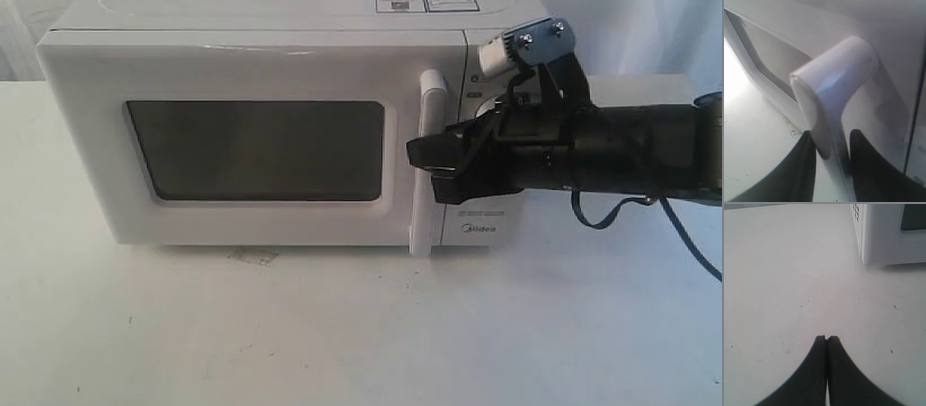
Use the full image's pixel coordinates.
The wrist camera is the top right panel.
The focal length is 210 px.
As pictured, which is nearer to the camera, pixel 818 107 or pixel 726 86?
pixel 818 107

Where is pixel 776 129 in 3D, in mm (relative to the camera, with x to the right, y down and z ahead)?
(-76, 45, 331)

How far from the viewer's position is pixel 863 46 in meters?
0.091

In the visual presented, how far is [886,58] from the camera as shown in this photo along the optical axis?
8.9 cm

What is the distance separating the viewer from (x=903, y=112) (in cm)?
10.2

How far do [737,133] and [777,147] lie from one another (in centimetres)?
7.9

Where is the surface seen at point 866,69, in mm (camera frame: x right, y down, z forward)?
(18, -14, 91)

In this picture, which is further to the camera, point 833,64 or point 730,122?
point 730,122

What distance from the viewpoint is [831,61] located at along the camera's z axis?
0.280 ft

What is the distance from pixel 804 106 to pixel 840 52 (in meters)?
0.028

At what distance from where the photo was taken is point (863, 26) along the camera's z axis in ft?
0.290

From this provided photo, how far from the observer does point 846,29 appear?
0.319 feet

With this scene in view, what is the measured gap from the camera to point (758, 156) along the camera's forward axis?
30.3 centimetres

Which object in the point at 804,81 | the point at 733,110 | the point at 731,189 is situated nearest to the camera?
the point at 804,81

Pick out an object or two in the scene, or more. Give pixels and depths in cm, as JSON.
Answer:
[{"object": "handle", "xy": [832, 84], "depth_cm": 8.2}]

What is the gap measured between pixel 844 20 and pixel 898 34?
0.093 ft

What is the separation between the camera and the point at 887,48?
86 mm

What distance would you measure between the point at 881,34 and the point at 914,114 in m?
0.041
